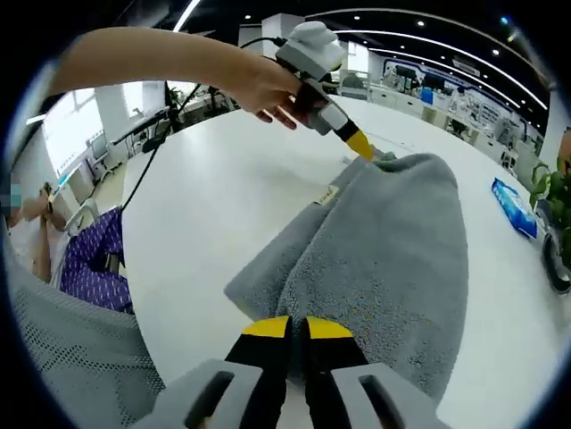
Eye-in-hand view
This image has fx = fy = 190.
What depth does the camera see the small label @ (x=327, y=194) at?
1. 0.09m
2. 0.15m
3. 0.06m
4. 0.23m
4

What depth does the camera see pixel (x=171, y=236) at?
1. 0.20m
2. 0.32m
1

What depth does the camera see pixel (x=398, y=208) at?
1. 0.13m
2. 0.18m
2

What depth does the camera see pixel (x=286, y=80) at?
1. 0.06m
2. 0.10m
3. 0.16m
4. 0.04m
3

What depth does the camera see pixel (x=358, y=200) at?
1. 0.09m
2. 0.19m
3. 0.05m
2

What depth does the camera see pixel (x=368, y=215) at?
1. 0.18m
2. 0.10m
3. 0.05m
1

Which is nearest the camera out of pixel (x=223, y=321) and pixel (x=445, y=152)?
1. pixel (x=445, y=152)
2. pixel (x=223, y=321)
2

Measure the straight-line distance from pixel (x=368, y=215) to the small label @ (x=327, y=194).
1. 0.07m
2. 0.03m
1

